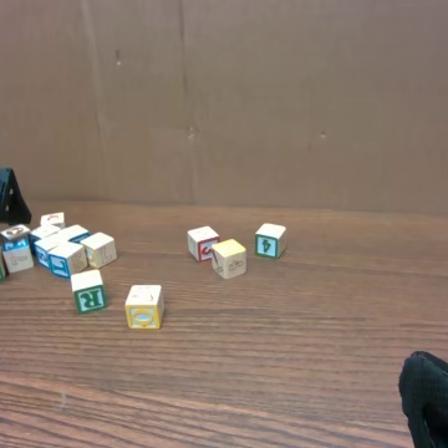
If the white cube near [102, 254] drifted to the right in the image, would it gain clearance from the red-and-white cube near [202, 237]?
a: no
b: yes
a

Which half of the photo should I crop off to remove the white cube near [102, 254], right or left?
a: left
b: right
a

